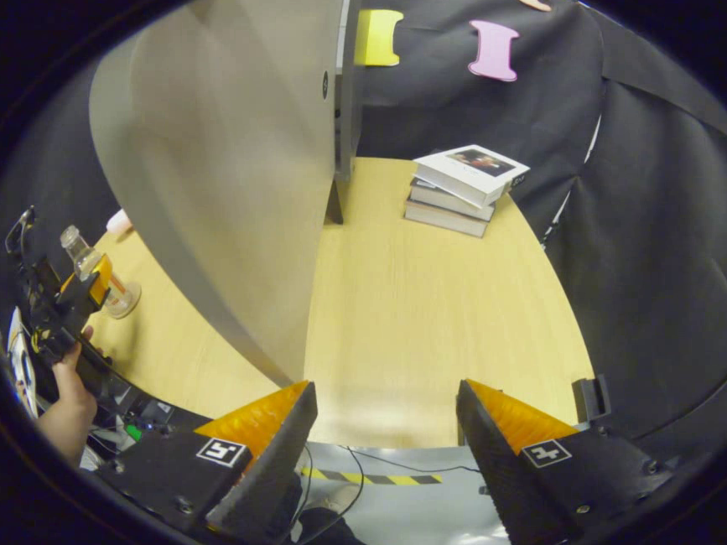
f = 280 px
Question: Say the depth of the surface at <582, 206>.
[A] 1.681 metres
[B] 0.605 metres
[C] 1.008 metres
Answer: [B] 0.605 metres

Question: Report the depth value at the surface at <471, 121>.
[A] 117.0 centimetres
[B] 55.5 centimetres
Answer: [B] 55.5 centimetres

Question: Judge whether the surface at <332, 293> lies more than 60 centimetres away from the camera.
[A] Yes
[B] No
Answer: [B] No

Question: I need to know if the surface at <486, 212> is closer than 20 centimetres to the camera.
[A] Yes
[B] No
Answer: [B] No

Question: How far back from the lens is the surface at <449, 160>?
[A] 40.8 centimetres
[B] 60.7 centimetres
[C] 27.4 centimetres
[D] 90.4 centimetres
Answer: [A] 40.8 centimetres

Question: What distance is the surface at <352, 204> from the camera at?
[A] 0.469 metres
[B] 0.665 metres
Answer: [A] 0.469 metres

